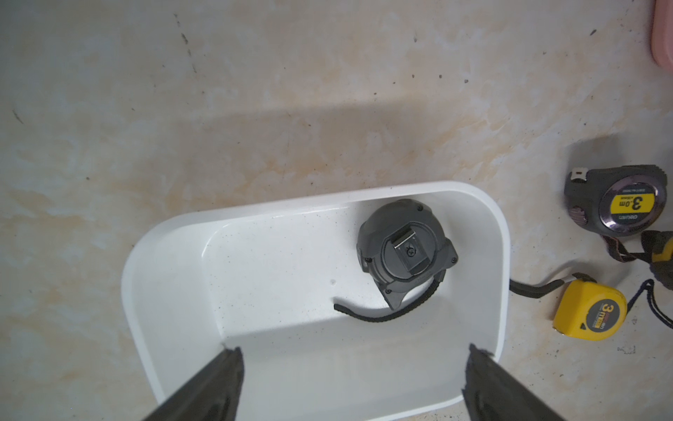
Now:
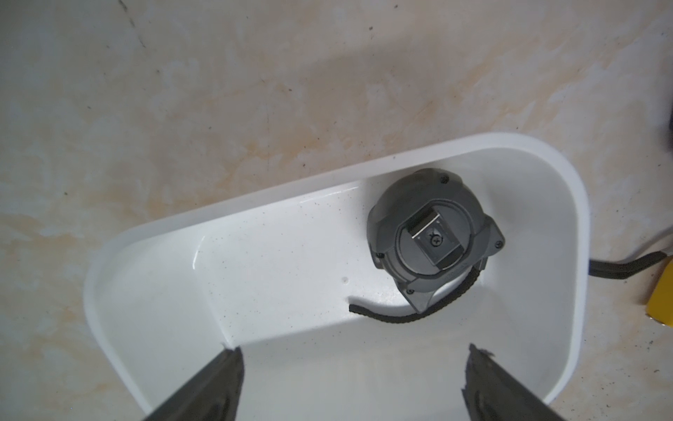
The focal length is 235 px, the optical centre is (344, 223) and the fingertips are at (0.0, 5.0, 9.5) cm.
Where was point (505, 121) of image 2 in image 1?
[462, 173]
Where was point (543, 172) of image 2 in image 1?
[484, 213]
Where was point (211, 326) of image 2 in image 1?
[207, 315]
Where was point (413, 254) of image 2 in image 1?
[393, 261]
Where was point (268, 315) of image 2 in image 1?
[261, 309]
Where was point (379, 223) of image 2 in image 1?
[370, 235]
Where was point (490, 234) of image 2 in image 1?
[449, 252]
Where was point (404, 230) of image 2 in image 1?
[389, 242]
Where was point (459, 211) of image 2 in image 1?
[428, 232]
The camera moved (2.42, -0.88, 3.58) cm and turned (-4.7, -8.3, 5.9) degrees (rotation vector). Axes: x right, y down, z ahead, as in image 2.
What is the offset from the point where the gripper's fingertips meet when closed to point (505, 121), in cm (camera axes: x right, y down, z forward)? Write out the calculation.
Same point in image 1: (462, 173)
Lens distortion: small, but non-square pixels can throw off triangulation
Depth by eye ≈ 15.0 cm
Right of the camera ≈ 10.3 cm
Down from the camera ≈ -6.1 cm
From the fingertips = (right, down, depth) - fingertips = (10.3, -6.1, 15.0) - (0.0, 5.0, 9.5) = (10.3, -11.1, 5.5) cm
Is that point where the fingertips would close? no
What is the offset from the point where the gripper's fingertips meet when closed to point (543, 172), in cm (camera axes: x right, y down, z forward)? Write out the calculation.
Same point in image 1: (484, 213)
Lens distortion: small, but non-square pixels can throw off triangulation
Depth by eye ≈ 10.3 cm
Right of the camera = (x - centre x) × depth / focal length = (543 - 344) × 10.3 / 235 = 8.7 cm
Down from the camera = (y - centre y) × depth / focal length = (172 - 223) × 10.3 / 235 = -2.2 cm
From the fingertips = (right, down, depth) - fingertips = (8.7, -2.2, 10.3) - (0.0, 5.0, 9.5) = (8.7, -7.2, 0.8) cm
Is that point where the fingertips would close? no
